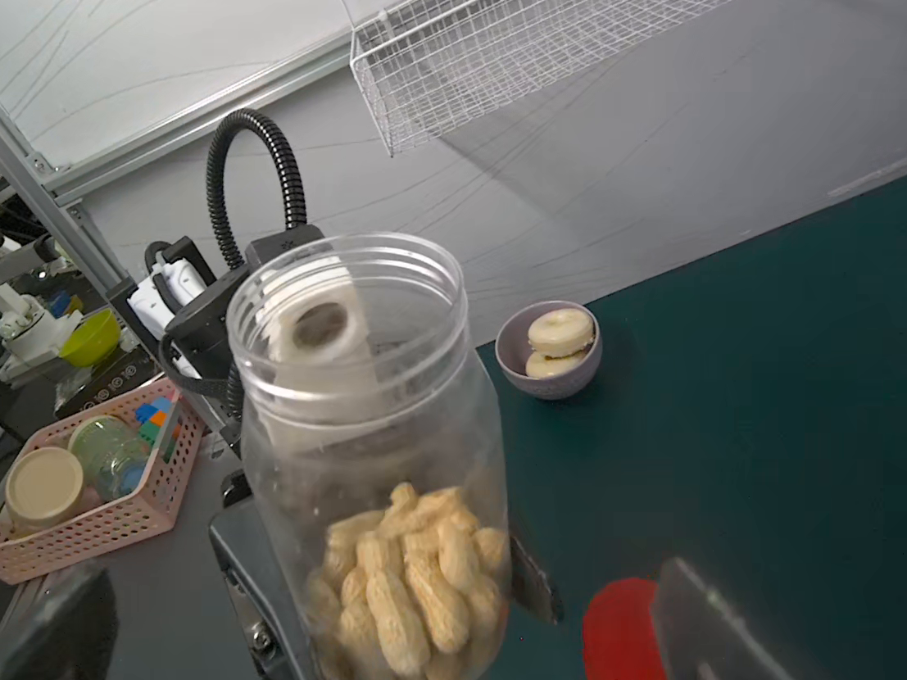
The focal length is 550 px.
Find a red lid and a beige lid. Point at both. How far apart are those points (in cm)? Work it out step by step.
Red lid: at (623, 665), depth: about 30.8 cm
Beige lid: at (44, 481), depth: about 67.5 cm
Difference across the image: about 54.7 cm
Depth difference = 67.5 - 30.8 = 36.7 cm
Total distance = sqrt(difference across the image^2 + depth difference^2) = sqrt(54.7^2 + 36.7^2) = 65.9 cm
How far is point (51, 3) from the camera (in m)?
0.557
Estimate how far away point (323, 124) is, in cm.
64.4
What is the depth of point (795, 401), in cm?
52.1
